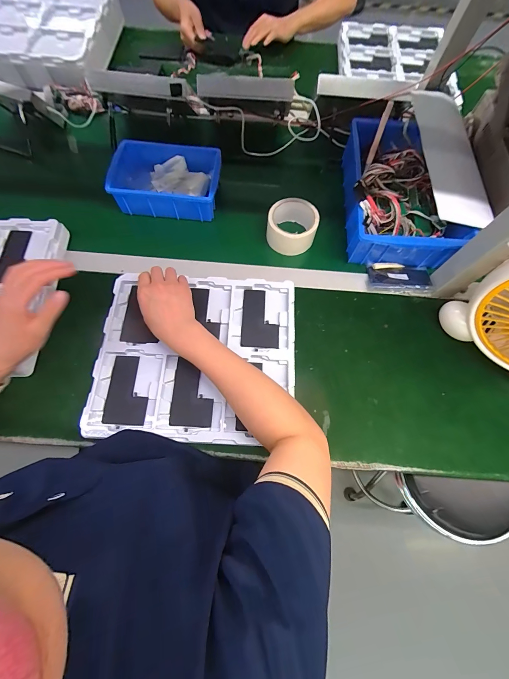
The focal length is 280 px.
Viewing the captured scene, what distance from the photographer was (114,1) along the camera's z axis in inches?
31.74

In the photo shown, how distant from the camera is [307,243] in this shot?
522 mm

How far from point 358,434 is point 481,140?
0.65 m

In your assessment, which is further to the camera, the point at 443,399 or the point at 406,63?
the point at 406,63

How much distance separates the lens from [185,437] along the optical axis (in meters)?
0.41

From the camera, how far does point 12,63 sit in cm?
73.1

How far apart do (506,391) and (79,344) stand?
728 mm

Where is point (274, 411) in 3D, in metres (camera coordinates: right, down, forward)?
(0.025, 0.091, 0.352)

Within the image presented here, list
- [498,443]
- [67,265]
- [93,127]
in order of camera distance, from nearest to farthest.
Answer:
[67,265] < [498,443] < [93,127]

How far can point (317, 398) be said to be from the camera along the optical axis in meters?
0.45

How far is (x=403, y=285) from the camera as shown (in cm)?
50.6

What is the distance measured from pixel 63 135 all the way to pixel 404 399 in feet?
3.20

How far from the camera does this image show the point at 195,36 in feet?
2.46

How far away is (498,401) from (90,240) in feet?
2.83

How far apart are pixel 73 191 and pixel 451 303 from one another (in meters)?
0.79

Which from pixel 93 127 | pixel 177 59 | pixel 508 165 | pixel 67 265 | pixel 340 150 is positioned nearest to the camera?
pixel 67 265

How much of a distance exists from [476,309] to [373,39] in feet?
2.71

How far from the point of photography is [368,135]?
1.767 ft

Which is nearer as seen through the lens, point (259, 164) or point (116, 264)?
point (116, 264)

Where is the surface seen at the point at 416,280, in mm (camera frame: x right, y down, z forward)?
(297, -107, 512)

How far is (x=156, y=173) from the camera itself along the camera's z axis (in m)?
0.57

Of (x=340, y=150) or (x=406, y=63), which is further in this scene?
(x=406, y=63)

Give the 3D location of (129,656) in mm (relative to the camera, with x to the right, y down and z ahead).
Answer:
(-58, 146, 129)
